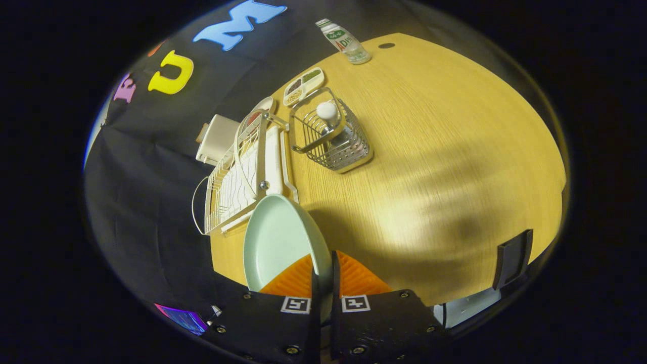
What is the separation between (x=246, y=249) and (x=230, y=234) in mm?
269

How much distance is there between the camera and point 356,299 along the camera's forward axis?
0.07 meters

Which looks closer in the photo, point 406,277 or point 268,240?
point 406,277

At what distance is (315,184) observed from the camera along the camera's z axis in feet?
0.90

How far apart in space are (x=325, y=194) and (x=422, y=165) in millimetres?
150

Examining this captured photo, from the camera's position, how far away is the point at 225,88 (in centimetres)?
50.8

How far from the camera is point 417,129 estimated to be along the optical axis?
192 millimetres

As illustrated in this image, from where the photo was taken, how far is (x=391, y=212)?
191mm

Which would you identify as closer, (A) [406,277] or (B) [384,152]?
(A) [406,277]

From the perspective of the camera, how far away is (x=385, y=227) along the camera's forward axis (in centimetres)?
19.0

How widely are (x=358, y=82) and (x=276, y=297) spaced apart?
1.326 feet

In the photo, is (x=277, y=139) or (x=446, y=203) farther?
(x=277, y=139)

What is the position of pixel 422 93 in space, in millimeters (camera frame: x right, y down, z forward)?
(155, -179, 194)

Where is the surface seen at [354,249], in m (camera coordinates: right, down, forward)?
(0.036, 0.093, 0.206)

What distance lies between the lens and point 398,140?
207mm

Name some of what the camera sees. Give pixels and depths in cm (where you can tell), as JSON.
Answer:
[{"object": "white spoon", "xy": [327, 111], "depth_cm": 17.4}, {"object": "divided snack tray", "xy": [303, 85], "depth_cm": 38.7}, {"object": "wire basket", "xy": [330, 136]}, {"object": "bottle", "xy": [345, 41]}, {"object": "white dish rack", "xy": [237, 176]}, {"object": "pale green plate", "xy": [276, 242], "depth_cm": 21.4}]

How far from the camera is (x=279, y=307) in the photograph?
59 mm

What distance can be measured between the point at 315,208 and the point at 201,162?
1042 millimetres
